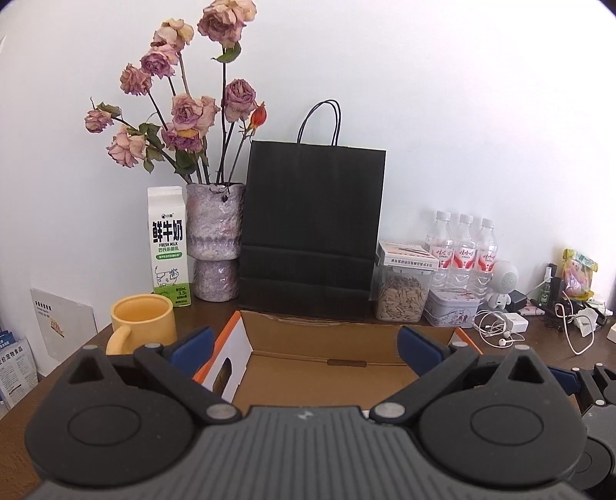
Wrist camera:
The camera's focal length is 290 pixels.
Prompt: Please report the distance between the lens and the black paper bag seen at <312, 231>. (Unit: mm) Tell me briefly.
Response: Close to 525 millimeters.

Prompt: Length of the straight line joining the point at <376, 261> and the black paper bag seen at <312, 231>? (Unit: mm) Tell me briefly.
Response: Straight line: 138 millimeters.

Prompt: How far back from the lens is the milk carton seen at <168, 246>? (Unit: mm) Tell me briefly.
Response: 490 millimeters.

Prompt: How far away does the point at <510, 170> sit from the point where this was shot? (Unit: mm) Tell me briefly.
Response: 561 millimeters.

